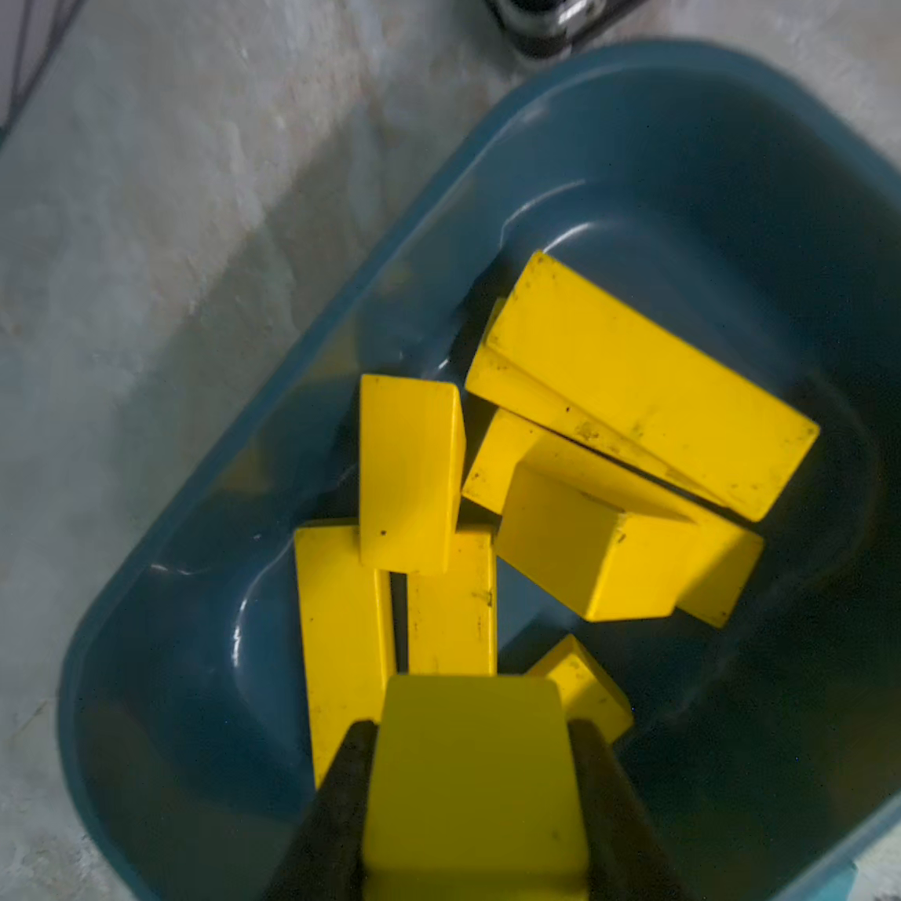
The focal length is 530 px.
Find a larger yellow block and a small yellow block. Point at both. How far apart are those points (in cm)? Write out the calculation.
Larger yellow block: pixel (723, 556), depth: about 16.4 cm
Small yellow block: pixel (341, 589), depth: about 18.0 cm
Difference in the image plane: about 12.3 cm
Depth difference = 18.0 - 16.4 = 1.6 cm
Straight-line distance = sqrt(difference in the image plane^2 + depth difference^2) = sqrt(12.3^2 + 1.6^2) = 12.4 cm
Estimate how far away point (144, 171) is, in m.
0.201
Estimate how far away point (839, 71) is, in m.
0.165
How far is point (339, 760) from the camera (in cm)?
8.1
